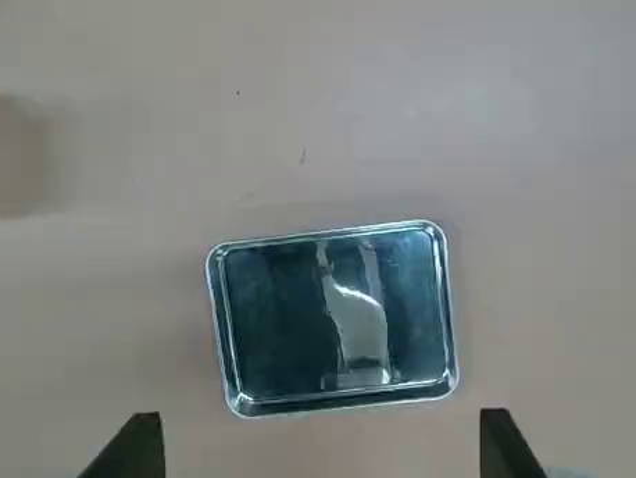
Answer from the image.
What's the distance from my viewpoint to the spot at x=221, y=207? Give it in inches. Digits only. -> 24.1
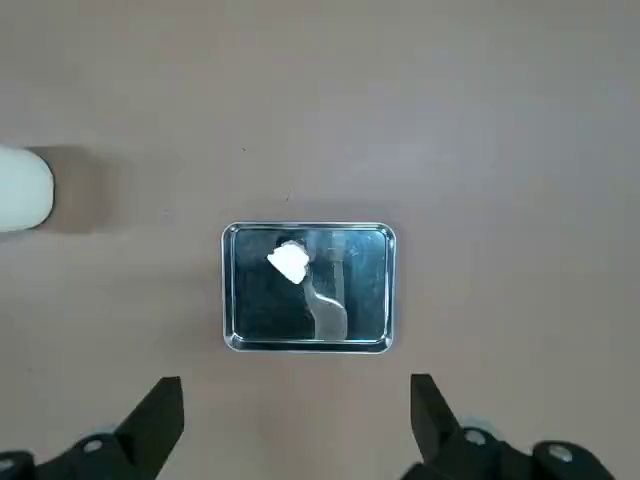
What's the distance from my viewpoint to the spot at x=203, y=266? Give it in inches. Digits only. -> 24.2
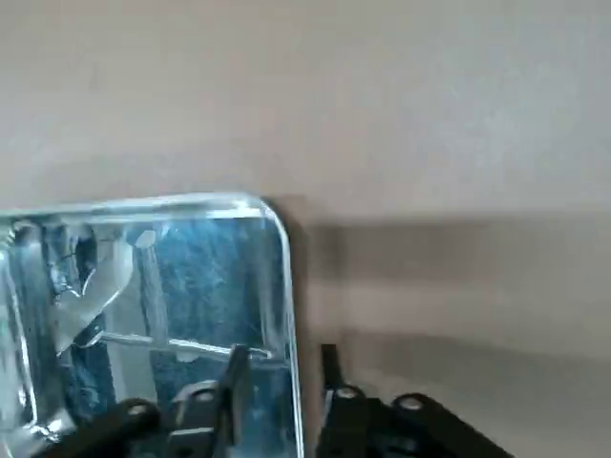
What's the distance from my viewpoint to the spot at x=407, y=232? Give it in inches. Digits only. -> 6.8
